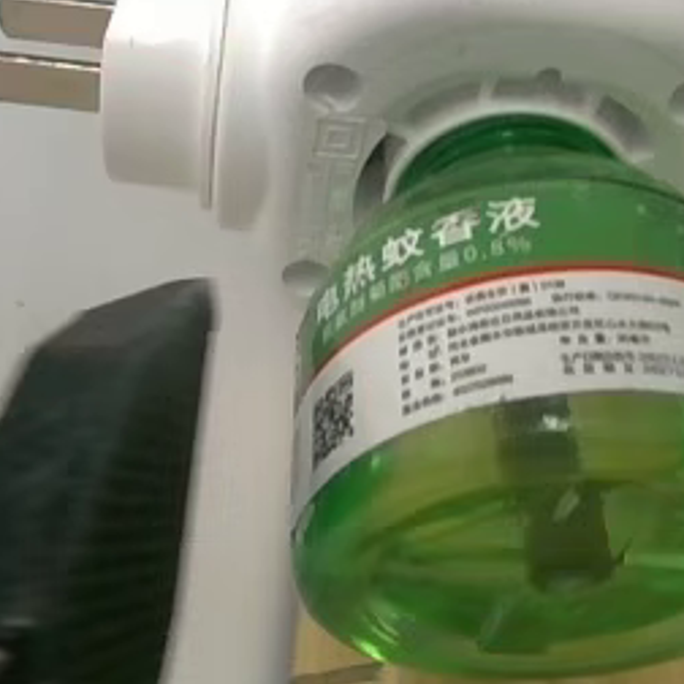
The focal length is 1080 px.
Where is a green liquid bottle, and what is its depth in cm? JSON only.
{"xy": [563, 473], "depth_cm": 7.6}
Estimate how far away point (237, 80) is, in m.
0.11
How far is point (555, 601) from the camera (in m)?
0.09
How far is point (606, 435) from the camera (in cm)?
7.6
